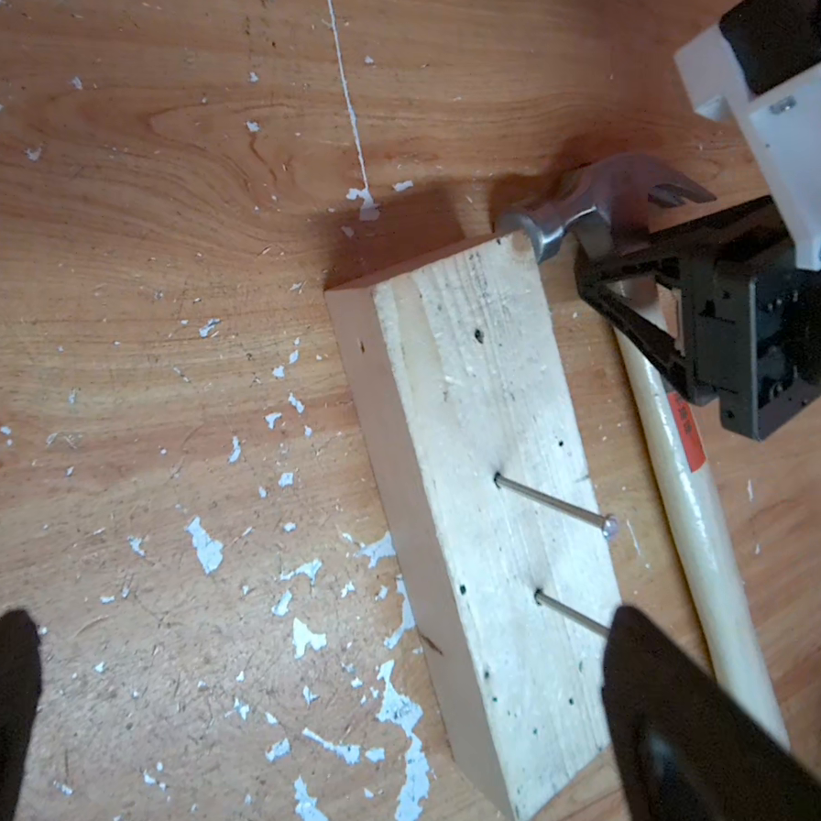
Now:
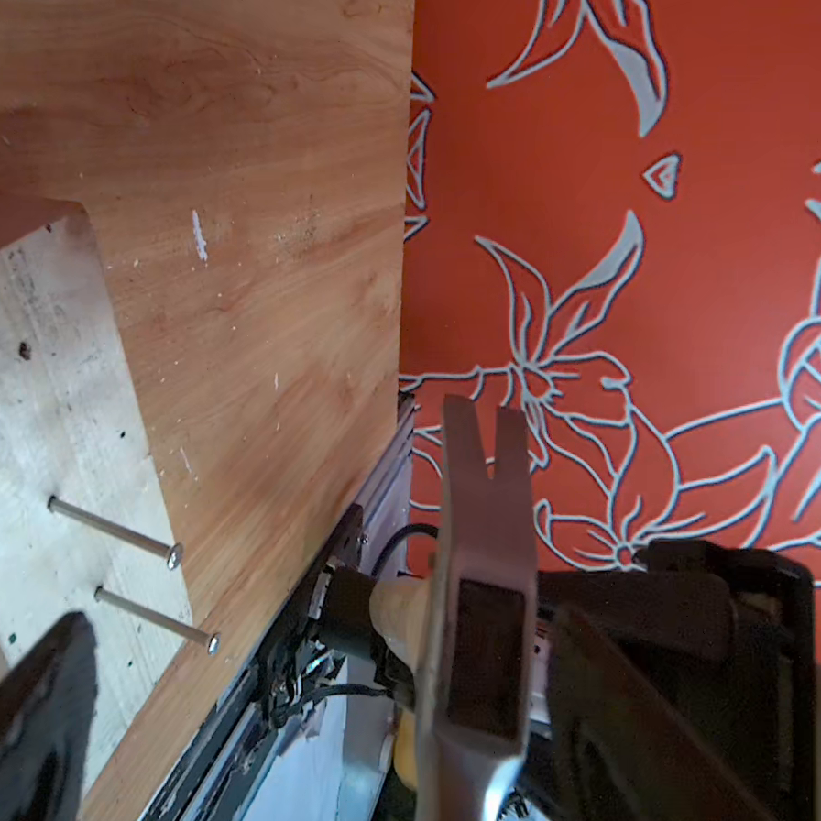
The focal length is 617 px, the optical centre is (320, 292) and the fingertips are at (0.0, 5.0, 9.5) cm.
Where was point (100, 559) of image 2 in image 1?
[539, 559]
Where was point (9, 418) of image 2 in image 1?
[465, 386]
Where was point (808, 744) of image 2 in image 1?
out of view
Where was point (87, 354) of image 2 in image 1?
[528, 355]
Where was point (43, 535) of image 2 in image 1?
[489, 506]
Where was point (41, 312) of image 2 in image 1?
[492, 307]
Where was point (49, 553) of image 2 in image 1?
[494, 526]
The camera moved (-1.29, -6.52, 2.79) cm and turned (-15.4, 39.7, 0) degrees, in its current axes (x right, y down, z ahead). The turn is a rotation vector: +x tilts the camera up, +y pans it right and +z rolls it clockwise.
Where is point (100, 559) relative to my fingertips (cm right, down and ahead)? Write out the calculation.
Same point in image 1: (539, 559)
Lens distortion: small
Without the rotation = (539, 559) rotated by (15.4, -39.7, 0) degrees = (91, 374)
Shift in y = 374 - 559 = -185 px
Pixels from centre = 374 - 292 = 82 px
Depth = (focal length * move down - pixels from centre * move ahead) / shift = (617 * (-6.52) - 82 * 2.79) / (-185) = (-4022.84 - 228.78) / (-185) = -4251.62 / (-185) = 23.0 cm
Right of the camera ~ -8.2 cm
Down from the camera ~ 9.3 cm
Offset = (right, down, depth) - fingertips = (-8.2, 9.3, 23.0) - (0.0, 5.0, 9.5) = (-8.2, 4.3, 13.5) cm
If I closed now, would that point be between the fingertips? no
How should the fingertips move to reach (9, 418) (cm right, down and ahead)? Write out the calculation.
Same point in image 1: (465, 386)
Lens distortion: small
Without the rotation = (465, 386) rotated by (15.4, -39.7, 0) degrees = (10, 213)
Shift in y = 213 - 418 = -205 px
Pixels from centre = 213 - 292 = -79 px
Depth = (focal length * move down - pixels from centre * move ahead) / shift = (617 * (-6.52) - (-79) * 2.79) / (-205) = (-4022.84 - (-220.41)) / (-205) = -3802.43 / (-205) = 18.5 cm
Right of the camera ~ -9.4 cm
Down from the camera ~ 3.5 cm
Offset = (right, down, depth) - fingertips = (-9.4, 3.5, 18.5) - (0.0, 5.0, 9.5) = (-9.4, -1.5, 9.0) cm
If I closed now, would that point be between the fingertips? no
